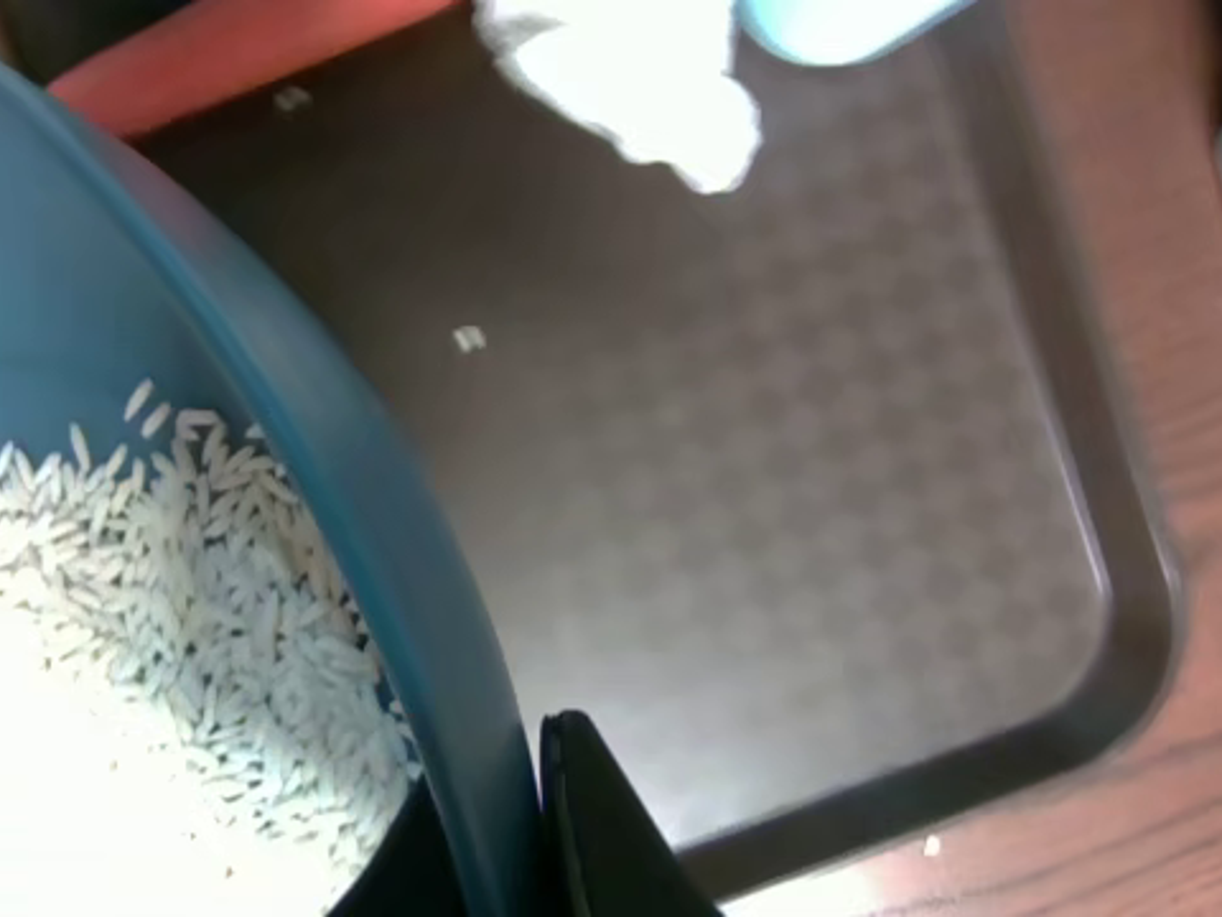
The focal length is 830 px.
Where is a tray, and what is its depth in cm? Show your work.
Position in the image: (752, 396)
Opposite edges: (595, 141), (853, 852)
Span in the image = sqrt((853 - 595)^2 + (852 - 141)^2) = 756 px
Real span: about 22.3 cm
Distance = focal length * real span / span in the image = 830 * 22.3 / 756 = 24.5 cm
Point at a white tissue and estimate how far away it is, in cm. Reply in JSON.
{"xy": [622, 62], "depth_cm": 21.8}
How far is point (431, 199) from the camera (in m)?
0.24
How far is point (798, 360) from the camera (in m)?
0.24
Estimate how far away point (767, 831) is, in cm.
24.7
